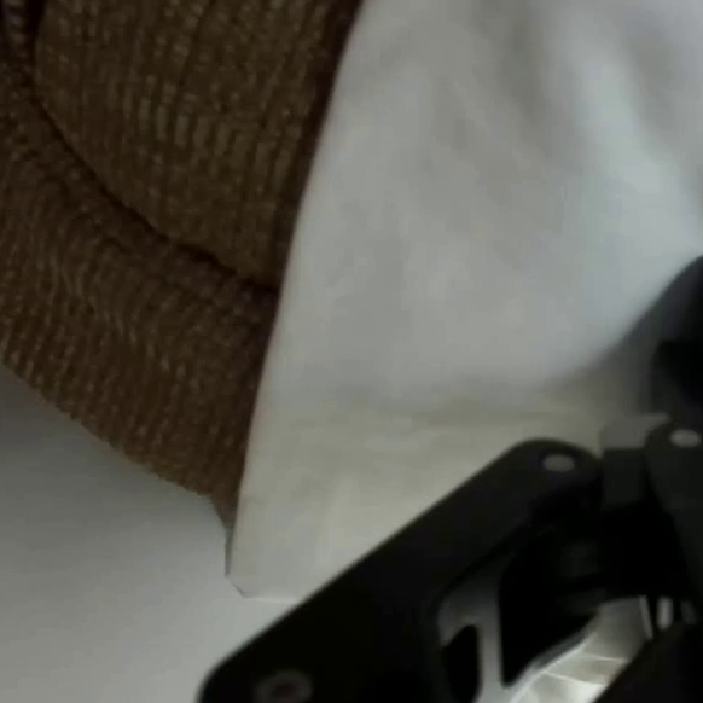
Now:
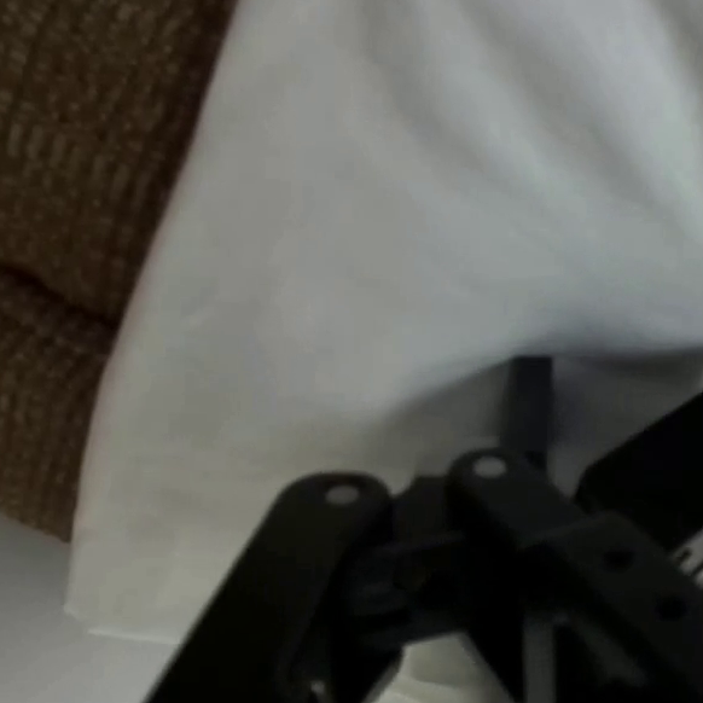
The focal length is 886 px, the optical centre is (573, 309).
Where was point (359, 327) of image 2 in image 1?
[508, 297]
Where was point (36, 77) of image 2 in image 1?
[198, 68]
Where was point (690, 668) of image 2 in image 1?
on the gripper
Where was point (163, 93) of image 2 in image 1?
[316, 78]
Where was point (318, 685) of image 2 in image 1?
on the gripper
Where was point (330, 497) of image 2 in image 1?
on the gripper
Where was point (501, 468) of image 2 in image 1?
on the gripper
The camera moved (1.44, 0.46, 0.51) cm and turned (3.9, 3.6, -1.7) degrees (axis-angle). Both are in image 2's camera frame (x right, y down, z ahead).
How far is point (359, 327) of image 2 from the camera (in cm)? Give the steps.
Match in image 1: (508, 297)
Lens distortion: small
With the camera's turn undone = (508, 297) rotated by (-3.9, -3.6, 1.7) degrees = (451, 355)
Parallax in x = 451 − 359 = 92 px
Pixels from centre = 451 − 573 = -122 px
Depth = (focal length × move right − pixels from centre × move ahead) / parallax = (886 × 1.44 − (-122) × 0.51) / 92 = (1275.84 − (-62.22)) / 92 = 1338.06 / 92 = 14.5 cm
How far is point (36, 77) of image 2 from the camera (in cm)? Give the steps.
Match in image 1: (198, 68)
Lens distortion: small
With the camera's turn undone = (198, 68) rotated by (-3.9, -3.6, 1.7) degrees = (144, 114)
Parallax in x = 144 − 36 = 108 px
Pixels from centre = 144 − 573 = -429 px
Depth = (focal length × move right − pixels from centre × move ahead) / parallax = (886 × 1.44 − (-429) × 0.51) / 108 = (1275.84 − (-218.79)) / 108 = 1494.63 / 108 = 13.8 cm
